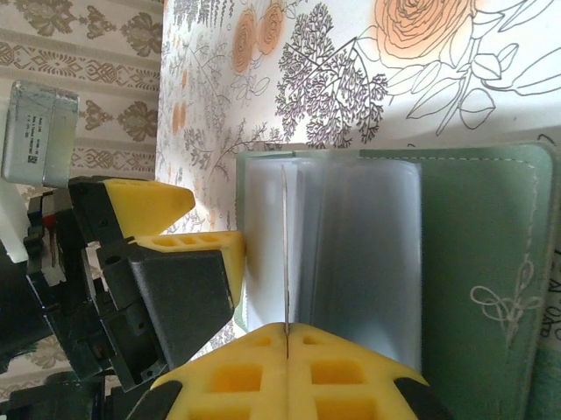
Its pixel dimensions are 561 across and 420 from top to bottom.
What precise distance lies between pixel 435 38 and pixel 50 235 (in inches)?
7.11

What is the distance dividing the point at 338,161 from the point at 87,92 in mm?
567

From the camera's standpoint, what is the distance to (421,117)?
0.324ft

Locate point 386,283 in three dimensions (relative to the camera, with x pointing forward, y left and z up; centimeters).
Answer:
(9.7, -2.9, -2.1)

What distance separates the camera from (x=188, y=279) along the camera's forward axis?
5.70 inches

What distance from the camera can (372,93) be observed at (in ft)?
0.382

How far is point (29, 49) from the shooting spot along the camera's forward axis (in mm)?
499

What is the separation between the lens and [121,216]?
236 mm

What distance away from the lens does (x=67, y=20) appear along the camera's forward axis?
0.512 m

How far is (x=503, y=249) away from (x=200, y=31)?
1.067ft

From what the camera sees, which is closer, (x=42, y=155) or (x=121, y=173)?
(x=42, y=155)

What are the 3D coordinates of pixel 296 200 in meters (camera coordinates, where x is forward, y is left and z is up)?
(0.133, -0.005, 0.003)

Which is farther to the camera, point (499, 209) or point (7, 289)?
point (7, 289)

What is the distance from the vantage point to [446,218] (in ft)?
0.283

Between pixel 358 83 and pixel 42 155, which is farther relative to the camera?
pixel 42 155

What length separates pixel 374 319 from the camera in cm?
10.1

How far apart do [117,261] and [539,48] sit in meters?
0.147

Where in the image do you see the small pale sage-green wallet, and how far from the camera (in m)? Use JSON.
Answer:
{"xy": [473, 227], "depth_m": 0.080}
